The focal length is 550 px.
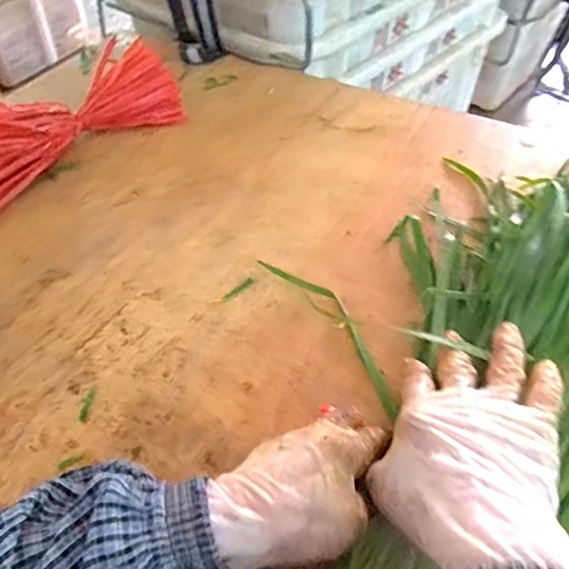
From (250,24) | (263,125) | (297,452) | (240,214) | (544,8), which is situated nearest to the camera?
(297,452)

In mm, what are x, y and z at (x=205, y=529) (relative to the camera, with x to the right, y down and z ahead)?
(-37, 116, 251)

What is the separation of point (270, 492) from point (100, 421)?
17.7 cm

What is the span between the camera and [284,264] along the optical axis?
49.7 centimetres

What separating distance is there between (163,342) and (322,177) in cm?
25.2

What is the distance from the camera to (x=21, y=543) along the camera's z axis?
24.6 centimetres

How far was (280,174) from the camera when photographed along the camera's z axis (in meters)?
0.585

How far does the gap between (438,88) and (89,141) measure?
0.750 metres

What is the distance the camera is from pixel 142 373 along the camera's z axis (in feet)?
1.380

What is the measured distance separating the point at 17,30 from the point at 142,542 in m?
1.714

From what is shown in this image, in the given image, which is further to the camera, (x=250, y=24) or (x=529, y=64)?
(x=529, y=64)

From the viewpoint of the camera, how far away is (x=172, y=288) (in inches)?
18.96

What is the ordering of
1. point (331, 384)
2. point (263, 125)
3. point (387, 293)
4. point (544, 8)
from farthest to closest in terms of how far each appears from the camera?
point (544, 8) > point (263, 125) > point (387, 293) > point (331, 384)

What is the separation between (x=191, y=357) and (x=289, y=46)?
508 millimetres

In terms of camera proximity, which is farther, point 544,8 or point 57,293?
point 544,8

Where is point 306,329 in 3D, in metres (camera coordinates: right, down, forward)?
(0.017, 0.036, 0.440)

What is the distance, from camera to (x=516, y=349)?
33.7 cm

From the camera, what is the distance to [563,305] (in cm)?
36.9

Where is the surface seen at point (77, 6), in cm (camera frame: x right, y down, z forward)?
(-66.0, -88.3, 174.4)

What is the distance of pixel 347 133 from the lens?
641mm

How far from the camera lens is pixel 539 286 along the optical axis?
391 millimetres

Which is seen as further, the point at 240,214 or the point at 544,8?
the point at 544,8

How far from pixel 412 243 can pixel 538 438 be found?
236mm
